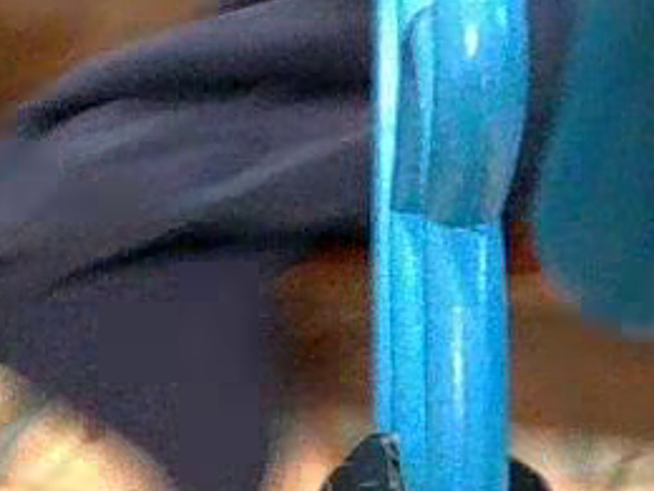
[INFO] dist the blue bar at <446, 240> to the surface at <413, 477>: 23 mm.
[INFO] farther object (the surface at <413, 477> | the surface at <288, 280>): The surface at <288, 280>.
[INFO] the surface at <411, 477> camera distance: 88 mm.
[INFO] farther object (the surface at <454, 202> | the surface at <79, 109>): The surface at <79, 109>.
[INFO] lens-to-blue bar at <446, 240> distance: 77 mm.
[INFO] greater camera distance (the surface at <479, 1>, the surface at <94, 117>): The surface at <94, 117>.
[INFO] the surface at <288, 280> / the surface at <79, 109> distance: 79 mm.
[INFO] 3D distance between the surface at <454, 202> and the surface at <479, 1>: 14 mm.
